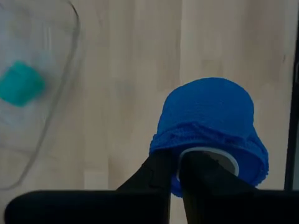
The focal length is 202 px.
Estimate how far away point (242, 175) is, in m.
0.10
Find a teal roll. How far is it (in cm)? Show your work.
Pixel: (18, 83)
Opposite edges: (5, 100), (36, 69)
Size in the image = √((36 - 5)² + (100 - 69)²) = 44 px
True size ≈ 6.3 cm
Depth = focal length × true size / size in the image = 202 × 6.3 / 44 = 28.9 cm
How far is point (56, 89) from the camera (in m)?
0.34
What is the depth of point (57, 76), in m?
0.34
